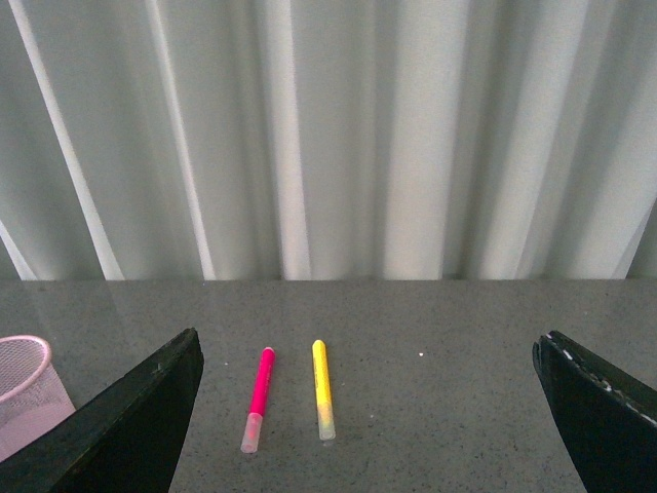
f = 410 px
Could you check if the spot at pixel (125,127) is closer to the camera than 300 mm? no
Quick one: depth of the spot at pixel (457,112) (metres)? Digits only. 0.510
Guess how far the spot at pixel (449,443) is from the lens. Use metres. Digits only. 0.395
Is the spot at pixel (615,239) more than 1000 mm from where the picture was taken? no
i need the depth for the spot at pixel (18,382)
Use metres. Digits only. 0.354
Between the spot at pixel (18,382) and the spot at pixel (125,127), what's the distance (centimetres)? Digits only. 36.0
